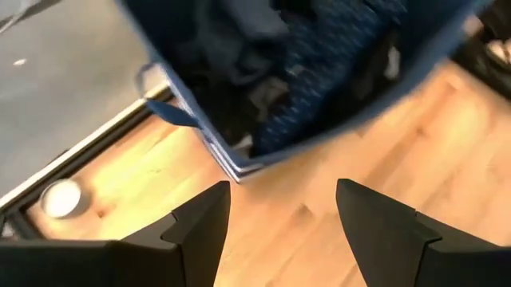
Input: I need to center on the speckled navy garment @ x=327, y=42. Shift left or right? Tell me briefly.
Output: Right, as far as I can tell.
Input: How far vertically does the speckled navy garment @ x=327, y=42 sit from the gripper's forward line, in the gripper's own frame? A rough figure will do. Tell me briefly.
Output: Jog 67 millimetres up.
Input: Is the gripper going to be short of the speckled navy garment @ x=327, y=42 even after moving 330 millimetres in the direction it points? True or false?
Output: false
